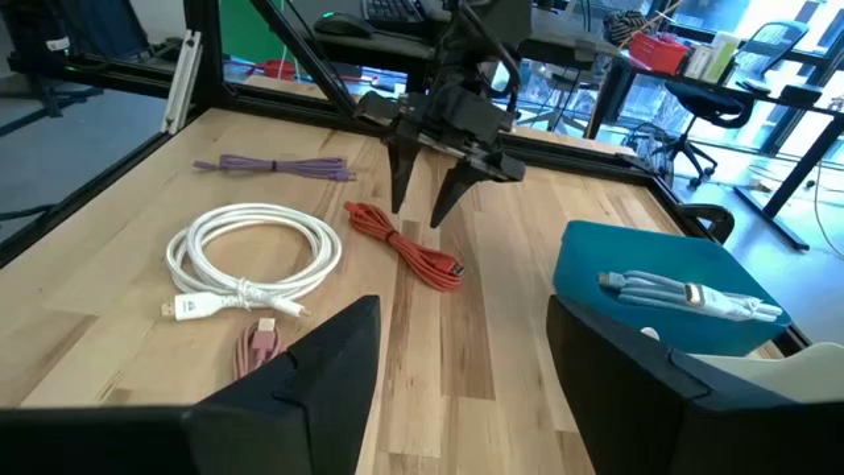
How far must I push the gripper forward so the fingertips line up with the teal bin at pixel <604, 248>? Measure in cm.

32.7 cm along the approach axis.

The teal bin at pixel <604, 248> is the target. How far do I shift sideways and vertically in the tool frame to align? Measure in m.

It's 0.174 m to the right and 0.114 m down.

